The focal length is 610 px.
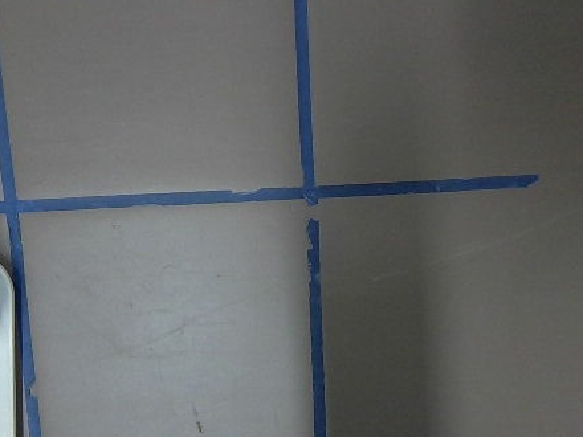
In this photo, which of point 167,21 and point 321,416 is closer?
point 167,21

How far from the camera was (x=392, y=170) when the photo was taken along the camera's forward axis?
49.8 centimetres

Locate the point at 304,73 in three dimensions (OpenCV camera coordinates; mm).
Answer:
(10, -114, 488)

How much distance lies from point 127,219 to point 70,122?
0.286ft

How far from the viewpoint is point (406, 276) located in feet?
1.667

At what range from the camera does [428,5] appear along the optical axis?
0.486m

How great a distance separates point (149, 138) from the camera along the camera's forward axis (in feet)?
1.603

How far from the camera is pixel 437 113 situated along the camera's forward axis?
49.5 centimetres

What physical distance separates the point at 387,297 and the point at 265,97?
0.626 ft

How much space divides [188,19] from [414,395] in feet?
1.174

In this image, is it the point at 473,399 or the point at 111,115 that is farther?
the point at 473,399

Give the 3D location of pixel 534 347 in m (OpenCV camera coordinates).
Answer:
(0.206, 0.110, 0.519)

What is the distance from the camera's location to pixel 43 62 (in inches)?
18.87

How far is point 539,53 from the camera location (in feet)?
1.619

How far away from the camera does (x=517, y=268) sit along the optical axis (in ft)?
1.677

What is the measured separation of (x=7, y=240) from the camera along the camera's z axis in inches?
19.37

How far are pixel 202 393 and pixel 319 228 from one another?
17.1 centimetres

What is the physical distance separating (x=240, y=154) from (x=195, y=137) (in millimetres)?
38

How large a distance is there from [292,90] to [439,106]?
0.118 meters

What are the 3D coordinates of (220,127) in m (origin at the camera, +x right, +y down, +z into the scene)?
(-0.056, -0.072, 0.490)
